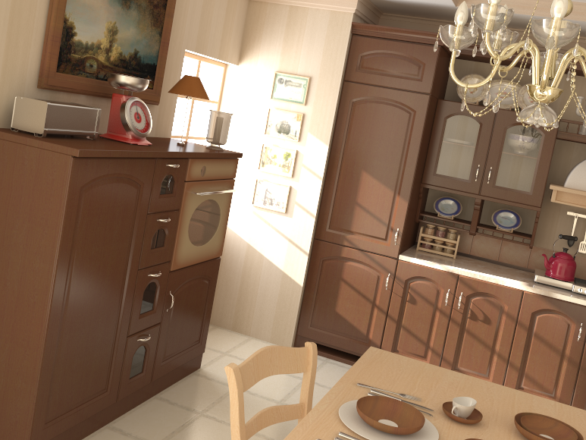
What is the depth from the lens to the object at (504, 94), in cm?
468.4
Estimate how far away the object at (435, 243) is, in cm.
482.2
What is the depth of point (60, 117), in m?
2.892
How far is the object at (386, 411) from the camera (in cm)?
199.0
